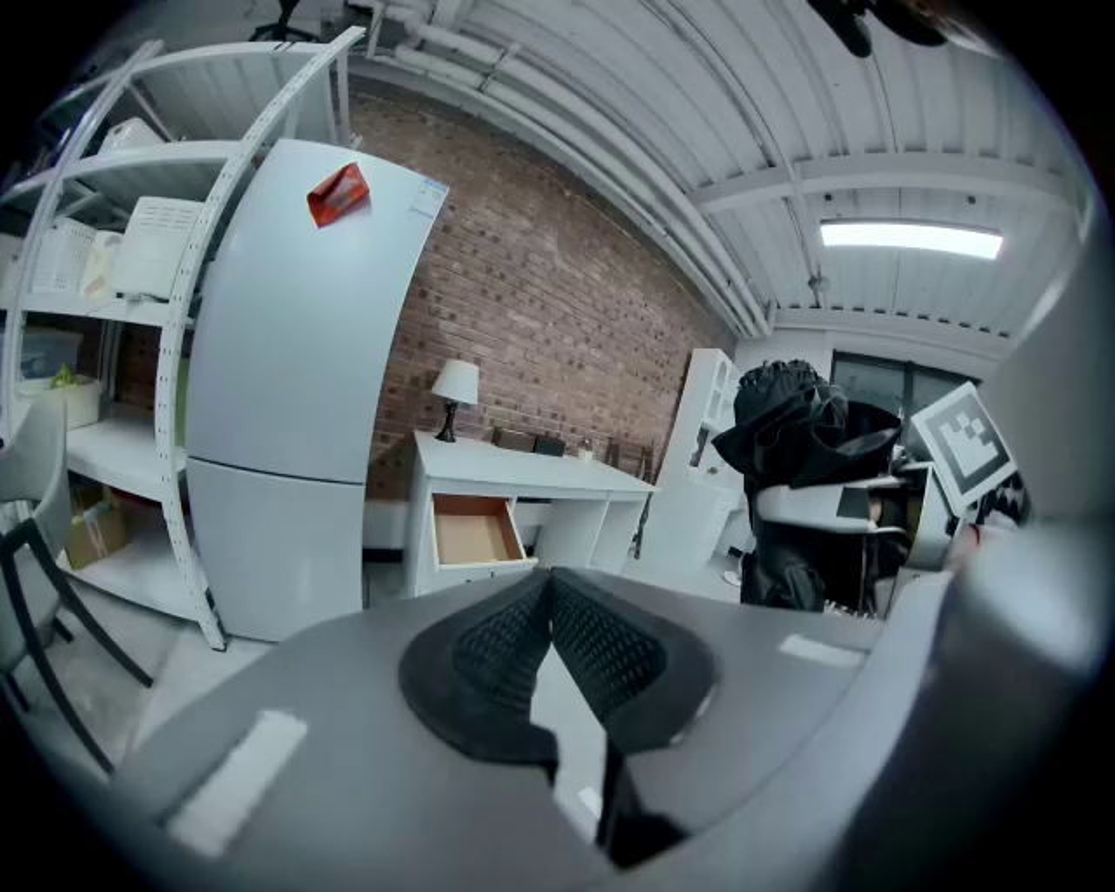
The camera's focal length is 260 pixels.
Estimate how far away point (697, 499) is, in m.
2.060
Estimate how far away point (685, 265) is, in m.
1.945
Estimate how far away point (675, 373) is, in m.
2.247
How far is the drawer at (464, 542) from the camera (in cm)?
88.9
